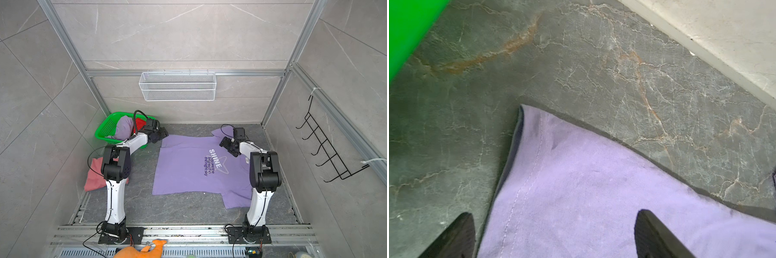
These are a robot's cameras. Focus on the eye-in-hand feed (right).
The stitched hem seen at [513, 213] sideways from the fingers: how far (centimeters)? Left by 2.6 centimeters
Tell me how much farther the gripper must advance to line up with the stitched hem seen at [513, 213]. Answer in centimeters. 3.4 centimeters
